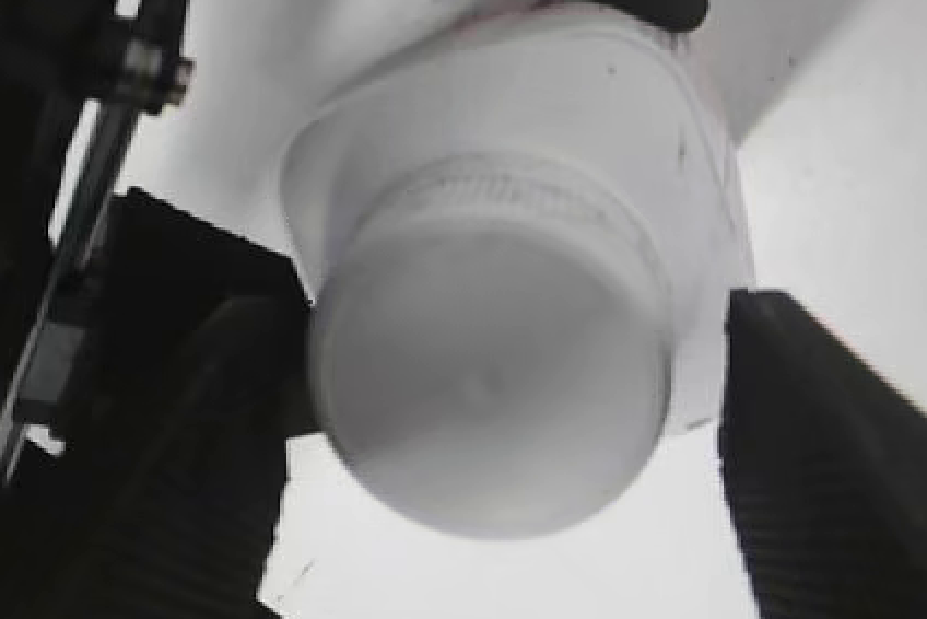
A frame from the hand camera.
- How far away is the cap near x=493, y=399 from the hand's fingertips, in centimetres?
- 0.9 cm.
